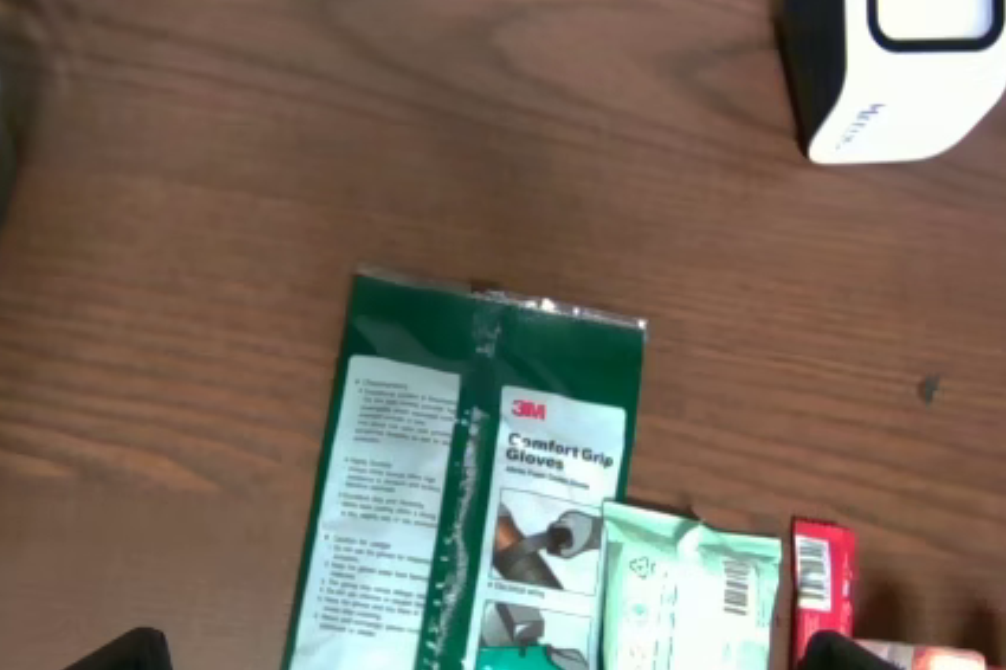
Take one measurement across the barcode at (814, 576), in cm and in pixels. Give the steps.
Real size ≈ 3.2 cm
Edges: (814, 538), (814, 609)
Size in the image = 609 - 538 = 71 px
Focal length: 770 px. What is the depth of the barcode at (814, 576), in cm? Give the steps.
Distance = focal length · real size / size in the image = 770 · 3.2 / 71 = 34.7 cm
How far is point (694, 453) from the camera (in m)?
0.36
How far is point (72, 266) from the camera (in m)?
0.35
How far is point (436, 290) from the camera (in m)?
0.36
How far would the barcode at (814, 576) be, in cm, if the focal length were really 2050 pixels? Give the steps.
Distance = focal length · real size / size in the image = 2050 · 3.2 / 71 = 92.4 cm
